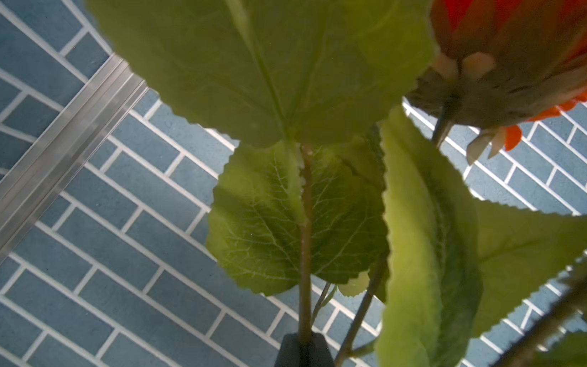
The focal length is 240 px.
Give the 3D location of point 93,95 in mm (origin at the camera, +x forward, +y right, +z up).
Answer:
(293, -229, 94)

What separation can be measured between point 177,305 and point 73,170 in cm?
19.6

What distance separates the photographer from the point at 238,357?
0.287 metres

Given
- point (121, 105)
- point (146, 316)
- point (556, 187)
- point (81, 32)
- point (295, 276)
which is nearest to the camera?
point (295, 276)

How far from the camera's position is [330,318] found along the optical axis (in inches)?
11.92

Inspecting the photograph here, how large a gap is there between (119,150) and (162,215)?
3.65 inches

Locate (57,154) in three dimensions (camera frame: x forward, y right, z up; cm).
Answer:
(28.4, -26.5, 3.0)

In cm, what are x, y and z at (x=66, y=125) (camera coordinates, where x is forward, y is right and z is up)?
(28.5, -25.4, 6.1)

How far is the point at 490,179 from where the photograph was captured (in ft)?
1.181

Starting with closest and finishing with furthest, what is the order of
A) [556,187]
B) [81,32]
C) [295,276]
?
[295,276] → [81,32] → [556,187]

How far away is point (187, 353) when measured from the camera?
0.281m

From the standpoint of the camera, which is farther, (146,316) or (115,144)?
(115,144)

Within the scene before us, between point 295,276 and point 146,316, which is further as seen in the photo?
point 146,316

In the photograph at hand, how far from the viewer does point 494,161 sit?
14.35 inches

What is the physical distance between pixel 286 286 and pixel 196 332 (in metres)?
0.255

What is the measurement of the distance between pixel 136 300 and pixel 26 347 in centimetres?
11.6

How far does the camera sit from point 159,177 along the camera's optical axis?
0.312 metres

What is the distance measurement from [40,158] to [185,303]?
0.218m

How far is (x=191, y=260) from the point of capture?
11.82 inches

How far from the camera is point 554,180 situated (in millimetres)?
370

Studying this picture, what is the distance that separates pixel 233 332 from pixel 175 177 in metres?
0.196

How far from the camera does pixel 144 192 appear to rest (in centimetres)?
30.7

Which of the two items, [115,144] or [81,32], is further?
[115,144]
